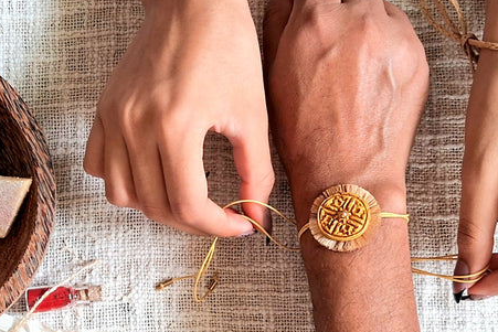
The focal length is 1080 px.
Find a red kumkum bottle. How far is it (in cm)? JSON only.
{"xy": [62, 297], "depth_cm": 63.8}
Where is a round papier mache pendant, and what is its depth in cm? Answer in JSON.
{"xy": [343, 217], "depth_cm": 59.1}
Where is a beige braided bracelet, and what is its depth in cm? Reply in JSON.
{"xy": [473, 46], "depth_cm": 62.9}
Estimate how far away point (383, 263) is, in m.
0.598
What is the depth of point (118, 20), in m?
0.659
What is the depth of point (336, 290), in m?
0.595
